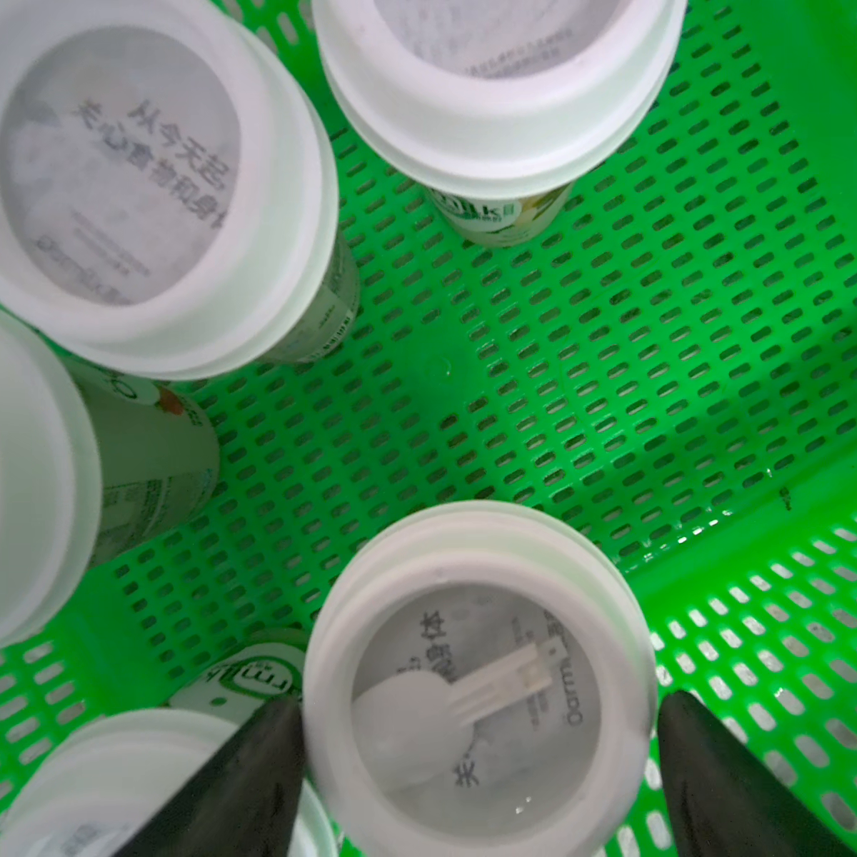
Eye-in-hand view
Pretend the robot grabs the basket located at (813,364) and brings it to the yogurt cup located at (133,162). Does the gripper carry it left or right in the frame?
Left.
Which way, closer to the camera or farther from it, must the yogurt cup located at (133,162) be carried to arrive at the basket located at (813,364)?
Farther.
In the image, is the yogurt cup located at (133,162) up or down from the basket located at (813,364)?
Up.
